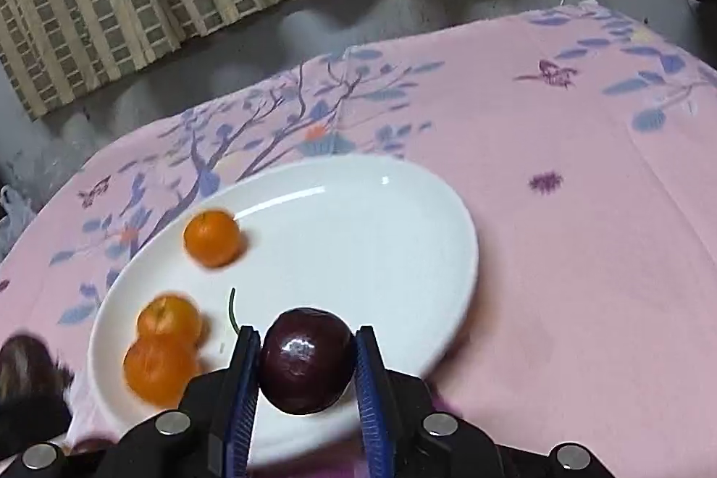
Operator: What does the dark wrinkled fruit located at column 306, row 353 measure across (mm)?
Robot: 24 mm
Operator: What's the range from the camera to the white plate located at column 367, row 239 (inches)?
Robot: 11.8 in
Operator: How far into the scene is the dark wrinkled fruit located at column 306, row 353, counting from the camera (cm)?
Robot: 10.9 cm
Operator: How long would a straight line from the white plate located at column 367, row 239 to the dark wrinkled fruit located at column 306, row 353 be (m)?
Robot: 0.197 m
